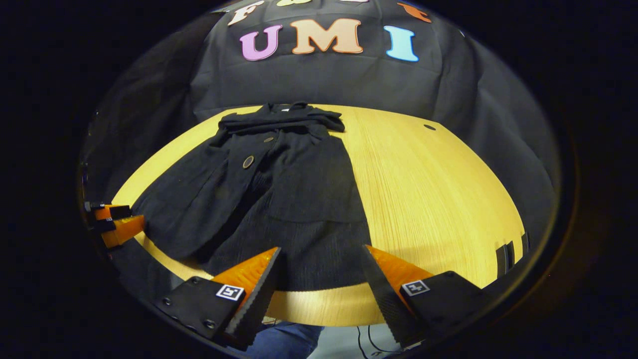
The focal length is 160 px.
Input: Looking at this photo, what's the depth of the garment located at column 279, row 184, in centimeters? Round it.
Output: 22 cm
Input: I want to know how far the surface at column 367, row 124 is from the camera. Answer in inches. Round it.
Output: 17 in
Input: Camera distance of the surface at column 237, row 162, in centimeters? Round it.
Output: 24 cm
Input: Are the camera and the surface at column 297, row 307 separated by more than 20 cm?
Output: nope
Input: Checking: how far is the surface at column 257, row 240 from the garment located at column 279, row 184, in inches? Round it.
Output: 4 in
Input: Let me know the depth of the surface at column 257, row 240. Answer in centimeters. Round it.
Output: 16 cm
